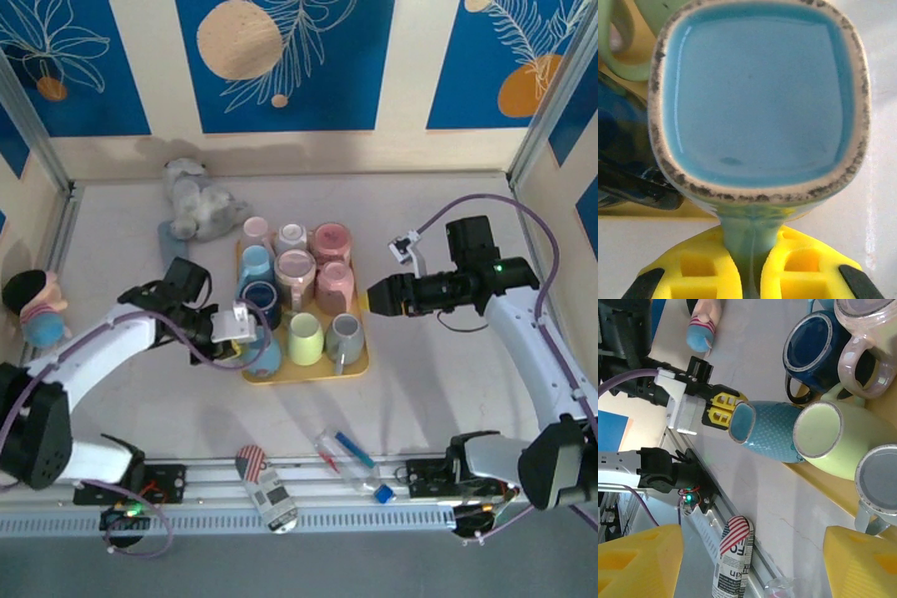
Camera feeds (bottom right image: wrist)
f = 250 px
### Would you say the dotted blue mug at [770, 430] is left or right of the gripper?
right

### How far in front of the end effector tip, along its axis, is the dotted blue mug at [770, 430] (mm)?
about 199 millimeters

